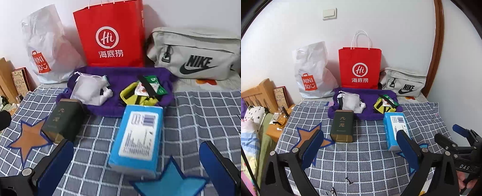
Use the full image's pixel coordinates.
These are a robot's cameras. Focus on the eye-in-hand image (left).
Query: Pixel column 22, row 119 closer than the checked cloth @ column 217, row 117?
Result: No
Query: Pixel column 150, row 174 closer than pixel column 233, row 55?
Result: Yes
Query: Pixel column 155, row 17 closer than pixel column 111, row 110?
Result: No
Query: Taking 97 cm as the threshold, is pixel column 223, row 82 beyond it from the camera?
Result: No
